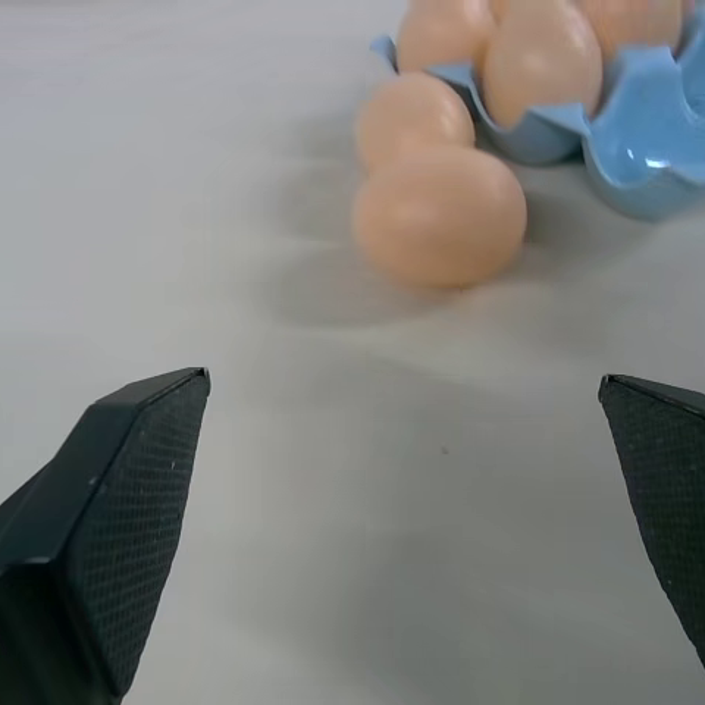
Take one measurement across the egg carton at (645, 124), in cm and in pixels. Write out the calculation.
Physical span ≈ 5.7 cm
Edges: (629, 47), (666, 217)
Apparent span = √((666 - 629)² + (217 - 47)²) = 174 px
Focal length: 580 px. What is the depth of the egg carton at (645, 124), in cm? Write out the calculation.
Depth = focal length · physical span / apparent span = 580 · 5.7 / 174 = 19.0 cm
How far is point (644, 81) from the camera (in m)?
0.174
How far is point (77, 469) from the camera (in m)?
0.065
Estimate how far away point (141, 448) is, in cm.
7.3
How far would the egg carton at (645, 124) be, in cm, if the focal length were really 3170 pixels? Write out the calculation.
Depth = focal length · physical span / apparent span = 3170 · 5.7 / 174 = 103.8 cm
